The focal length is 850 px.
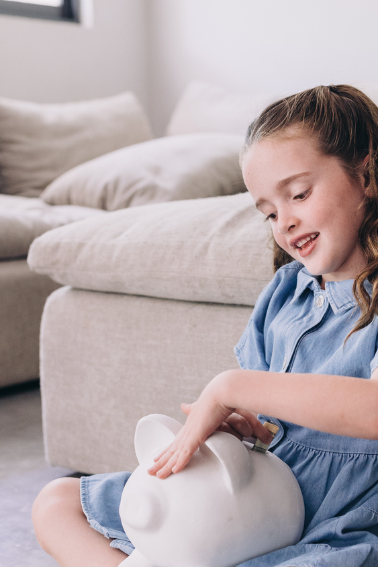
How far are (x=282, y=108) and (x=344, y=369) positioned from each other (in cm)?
30

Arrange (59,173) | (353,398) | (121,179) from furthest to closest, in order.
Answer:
1. (59,173)
2. (121,179)
3. (353,398)

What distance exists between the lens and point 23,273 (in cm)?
209

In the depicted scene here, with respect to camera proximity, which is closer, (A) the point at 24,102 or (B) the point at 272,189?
(B) the point at 272,189

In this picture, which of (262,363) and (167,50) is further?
(167,50)

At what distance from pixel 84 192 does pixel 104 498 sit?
4.99 ft

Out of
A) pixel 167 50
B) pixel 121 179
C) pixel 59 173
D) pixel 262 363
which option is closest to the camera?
pixel 262 363

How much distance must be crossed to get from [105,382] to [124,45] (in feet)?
8.30

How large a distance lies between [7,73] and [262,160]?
2.48m

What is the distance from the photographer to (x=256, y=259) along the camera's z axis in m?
1.16

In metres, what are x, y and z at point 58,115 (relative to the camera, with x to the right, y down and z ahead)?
(-0.44, -0.56, 2.91)

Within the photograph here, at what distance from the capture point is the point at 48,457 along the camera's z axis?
1.47 metres

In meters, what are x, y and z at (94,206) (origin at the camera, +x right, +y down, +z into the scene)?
(-0.26, -0.21, 2.41)

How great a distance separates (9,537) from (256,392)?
571 mm

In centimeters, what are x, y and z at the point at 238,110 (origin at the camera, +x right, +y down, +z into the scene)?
(16, -55, 276)

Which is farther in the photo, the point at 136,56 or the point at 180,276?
the point at 136,56

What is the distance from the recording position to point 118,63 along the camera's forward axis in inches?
142

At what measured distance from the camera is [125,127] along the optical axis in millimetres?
2997

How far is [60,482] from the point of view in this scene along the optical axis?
3.47 ft

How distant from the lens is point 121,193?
2.31 m

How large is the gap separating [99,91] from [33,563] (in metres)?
2.68

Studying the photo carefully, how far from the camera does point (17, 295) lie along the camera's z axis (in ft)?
6.79

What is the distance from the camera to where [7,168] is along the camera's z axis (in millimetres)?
2796
